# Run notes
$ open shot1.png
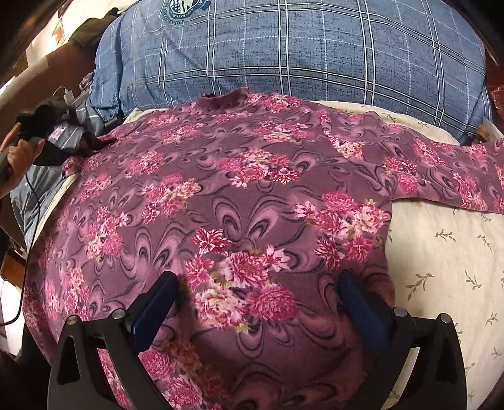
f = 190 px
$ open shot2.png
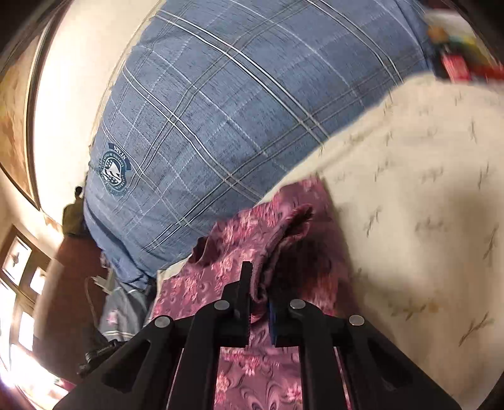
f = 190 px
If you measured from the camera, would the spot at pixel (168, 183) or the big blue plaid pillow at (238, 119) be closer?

big blue plaid pillow at (238, 119)

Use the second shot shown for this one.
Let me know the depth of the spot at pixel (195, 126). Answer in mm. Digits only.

252

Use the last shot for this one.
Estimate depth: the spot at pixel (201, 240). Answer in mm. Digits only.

339

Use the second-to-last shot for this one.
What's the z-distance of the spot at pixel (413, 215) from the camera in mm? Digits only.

104

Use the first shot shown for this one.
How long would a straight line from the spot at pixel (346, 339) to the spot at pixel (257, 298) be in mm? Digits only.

51

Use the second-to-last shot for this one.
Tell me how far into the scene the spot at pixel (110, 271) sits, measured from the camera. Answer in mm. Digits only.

108

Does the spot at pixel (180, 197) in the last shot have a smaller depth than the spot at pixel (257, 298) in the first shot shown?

No.

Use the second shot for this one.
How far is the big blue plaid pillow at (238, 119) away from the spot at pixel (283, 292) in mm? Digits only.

211

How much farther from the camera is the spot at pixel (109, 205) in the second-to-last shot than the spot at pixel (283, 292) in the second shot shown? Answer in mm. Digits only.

55

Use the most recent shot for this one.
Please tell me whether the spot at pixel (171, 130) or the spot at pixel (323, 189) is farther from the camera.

spot at pixel (171, 130)

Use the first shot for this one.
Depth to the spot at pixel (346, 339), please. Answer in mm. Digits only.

72

